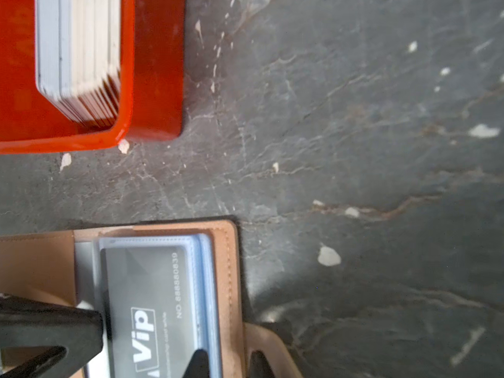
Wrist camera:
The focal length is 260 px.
Question: Say the black VIP credit card at <149, 273> is blown rightward. Does it drift toward the edge or the middle of the image? Answer in JSON.
Answer: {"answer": "the middle"}

Question: To slide the black VIP credit card at <149, 273> away from the centre of the photo, which side of it should you push on, left or right? Answer in JSON.
Answer: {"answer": "right"}

